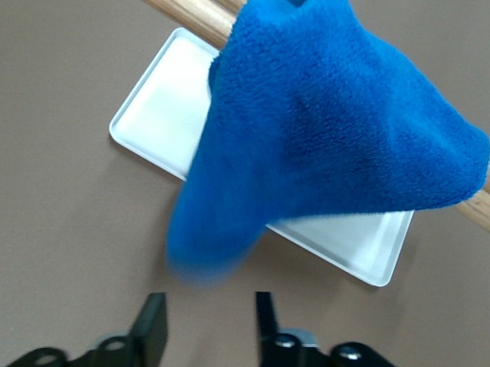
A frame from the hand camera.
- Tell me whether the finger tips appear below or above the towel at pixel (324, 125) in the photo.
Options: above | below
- below
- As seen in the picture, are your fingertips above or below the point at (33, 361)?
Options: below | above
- above
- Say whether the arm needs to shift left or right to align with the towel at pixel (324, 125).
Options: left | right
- right
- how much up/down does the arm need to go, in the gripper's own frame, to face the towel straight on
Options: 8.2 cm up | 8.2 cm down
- 8.2 cm up
